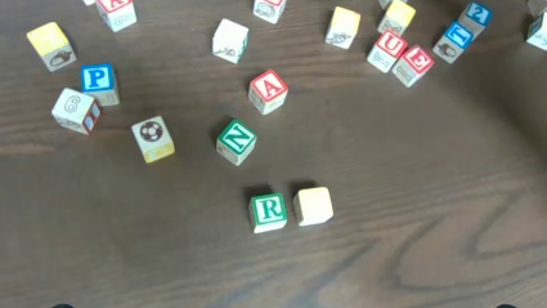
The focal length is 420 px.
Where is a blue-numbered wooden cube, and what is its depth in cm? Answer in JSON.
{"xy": [98, 77], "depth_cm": 40.3}
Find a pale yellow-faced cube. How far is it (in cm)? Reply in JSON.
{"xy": [312, 200], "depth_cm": 40.6}
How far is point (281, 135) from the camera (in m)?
0.453
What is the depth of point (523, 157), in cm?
50.1
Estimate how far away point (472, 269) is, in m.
0.446
